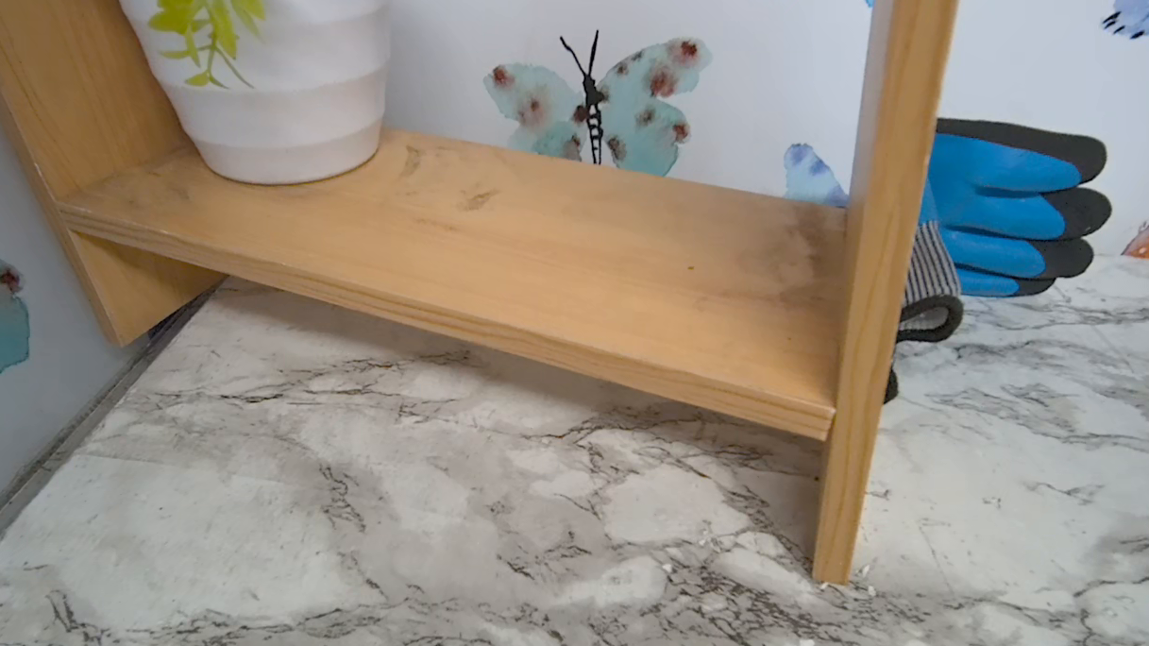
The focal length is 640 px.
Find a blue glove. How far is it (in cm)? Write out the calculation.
Pixel: (1012, 204)
Edges: (1002, 296), (1029, 128)
Size in pixels = √((1029 − 1002)² + (296 − 128)²) = 170 px
True size ≈ 9.2 cm
Depth = focal length × true size ÷ size in pixels = 640 × 9.2 ÷ 170 = 34.6 cm
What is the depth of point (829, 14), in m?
0.397
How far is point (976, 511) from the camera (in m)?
0.268
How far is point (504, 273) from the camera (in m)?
0.255
